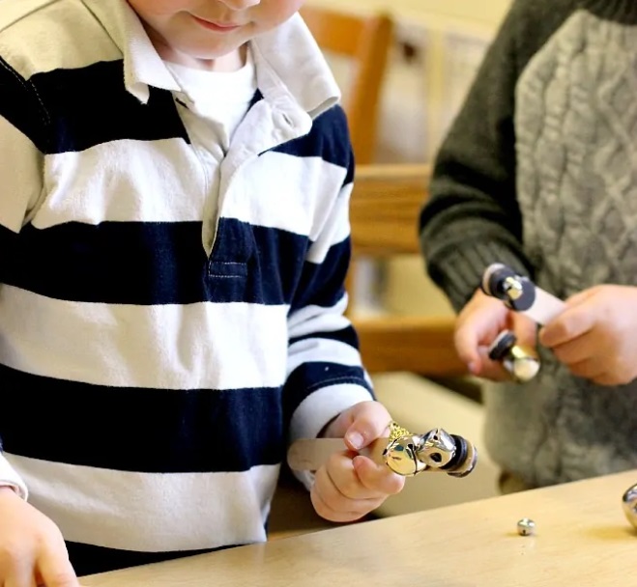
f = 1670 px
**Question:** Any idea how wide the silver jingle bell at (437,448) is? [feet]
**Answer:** 0.1

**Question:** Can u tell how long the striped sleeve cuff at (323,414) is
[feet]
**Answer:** 0.3

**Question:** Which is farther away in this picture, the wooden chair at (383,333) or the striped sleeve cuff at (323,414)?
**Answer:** wooden chair

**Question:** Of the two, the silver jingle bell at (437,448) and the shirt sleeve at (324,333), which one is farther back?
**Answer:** shirt sleeve

